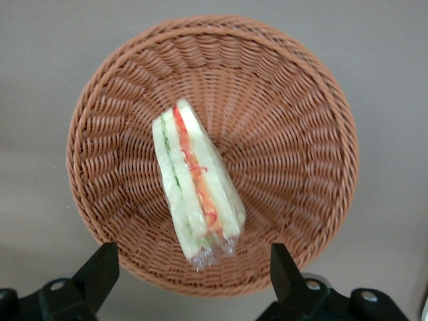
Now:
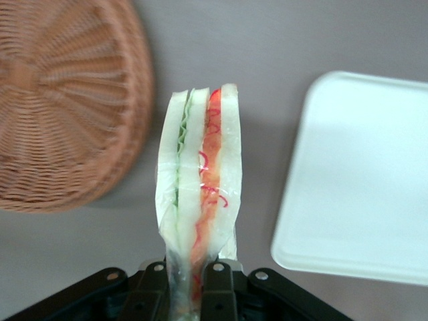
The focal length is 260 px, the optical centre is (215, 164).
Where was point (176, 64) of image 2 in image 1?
hidden
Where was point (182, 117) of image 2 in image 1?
moved
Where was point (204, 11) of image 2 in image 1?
[382, 103]
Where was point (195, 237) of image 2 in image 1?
moved
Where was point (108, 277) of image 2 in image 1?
on the gripper
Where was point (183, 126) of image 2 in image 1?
moved
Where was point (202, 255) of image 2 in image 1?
moved
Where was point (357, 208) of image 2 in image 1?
out of view
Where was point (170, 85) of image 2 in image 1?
hidden
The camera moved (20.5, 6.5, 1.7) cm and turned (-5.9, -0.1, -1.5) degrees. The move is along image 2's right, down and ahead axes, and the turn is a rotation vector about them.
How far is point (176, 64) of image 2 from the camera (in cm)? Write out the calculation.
Match in image 1: hidden, so can't triangulate
Depth by eye ~ 28.8 cm
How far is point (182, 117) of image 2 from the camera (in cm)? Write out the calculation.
Match in image 1: it moved, so can't triangulate
Depth by eye ~ 15.8 cm
